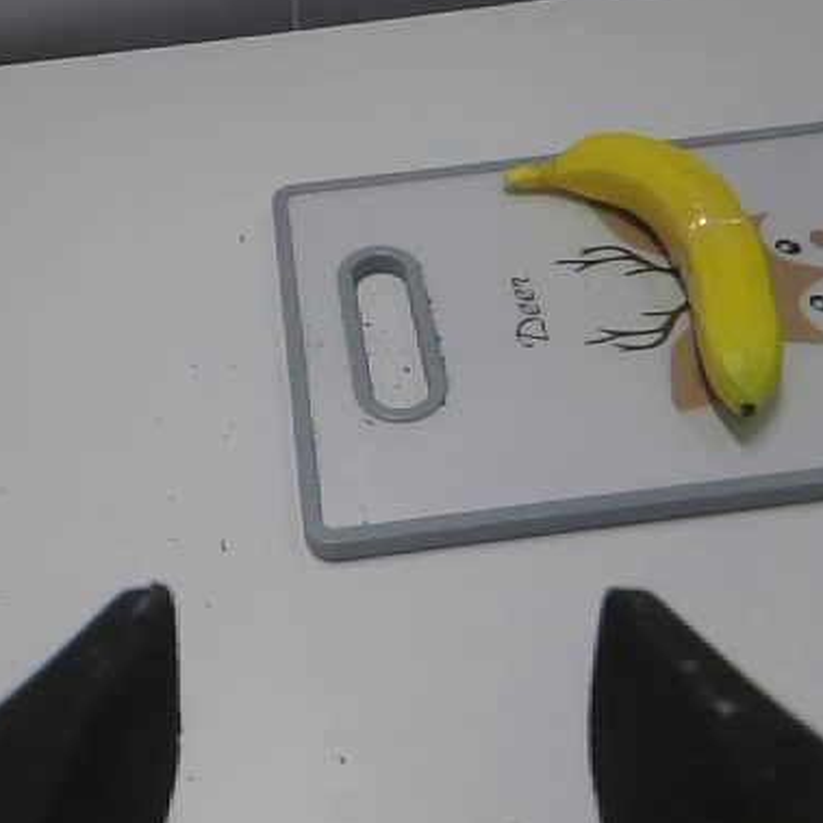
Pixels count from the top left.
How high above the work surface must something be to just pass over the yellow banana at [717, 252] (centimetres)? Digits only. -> 3.9
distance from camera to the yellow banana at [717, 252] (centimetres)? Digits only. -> 45.4
